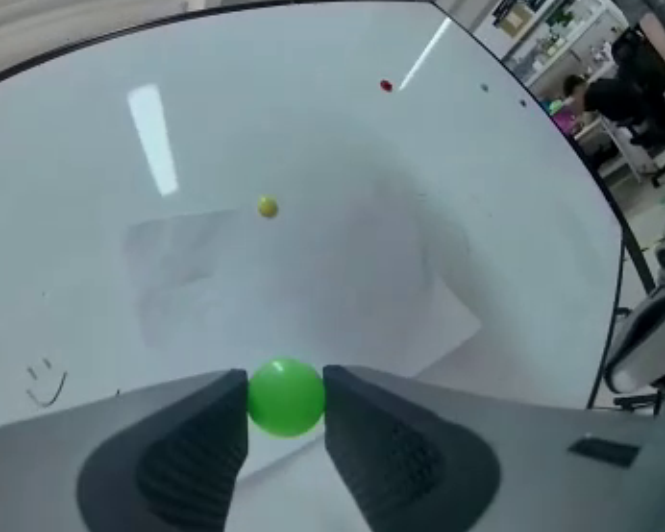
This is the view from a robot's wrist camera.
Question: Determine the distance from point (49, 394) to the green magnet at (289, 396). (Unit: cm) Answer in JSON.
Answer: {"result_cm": 22.1}

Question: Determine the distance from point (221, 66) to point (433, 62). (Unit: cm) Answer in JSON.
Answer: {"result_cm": 43.5}

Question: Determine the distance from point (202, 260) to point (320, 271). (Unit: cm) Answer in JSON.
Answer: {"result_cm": 10.9}

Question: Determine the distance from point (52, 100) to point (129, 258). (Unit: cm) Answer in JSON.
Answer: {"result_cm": 23.4}

